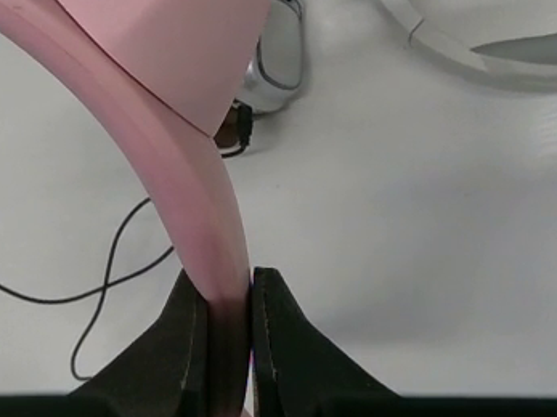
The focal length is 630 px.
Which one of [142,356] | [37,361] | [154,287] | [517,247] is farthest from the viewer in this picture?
[37,361]

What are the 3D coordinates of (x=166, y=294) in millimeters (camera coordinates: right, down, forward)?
(-78, 59, 435)

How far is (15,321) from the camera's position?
51.7 cm

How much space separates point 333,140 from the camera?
36.1cm

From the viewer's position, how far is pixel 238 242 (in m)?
0.120

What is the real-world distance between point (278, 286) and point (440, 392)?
9.92 inches

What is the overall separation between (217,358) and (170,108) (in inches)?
1.88

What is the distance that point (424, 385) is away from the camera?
35.1cm

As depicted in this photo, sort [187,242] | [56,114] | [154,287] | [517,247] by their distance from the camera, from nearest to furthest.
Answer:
[187,242] < [517,247] < [154,287] < [56,114]

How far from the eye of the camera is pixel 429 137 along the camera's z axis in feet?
1.096

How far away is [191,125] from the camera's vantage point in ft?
0.372

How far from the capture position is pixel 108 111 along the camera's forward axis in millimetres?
101

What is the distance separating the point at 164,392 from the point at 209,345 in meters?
0.041

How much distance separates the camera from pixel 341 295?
369 millimetres

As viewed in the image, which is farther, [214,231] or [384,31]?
[384,31]

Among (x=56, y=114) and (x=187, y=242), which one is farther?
(x=56, y=114)

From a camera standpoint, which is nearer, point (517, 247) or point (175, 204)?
point (175, 204)

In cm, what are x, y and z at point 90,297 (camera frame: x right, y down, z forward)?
(-14.2, 6.7, 47.0)

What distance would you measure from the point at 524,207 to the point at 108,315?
11.70 inches

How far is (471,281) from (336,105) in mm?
119

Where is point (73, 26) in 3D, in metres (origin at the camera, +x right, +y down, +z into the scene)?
(-0.032, -0.029, 0.097)

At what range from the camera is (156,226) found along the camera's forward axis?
1.415ft

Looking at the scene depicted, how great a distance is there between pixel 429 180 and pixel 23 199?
12.82 inches
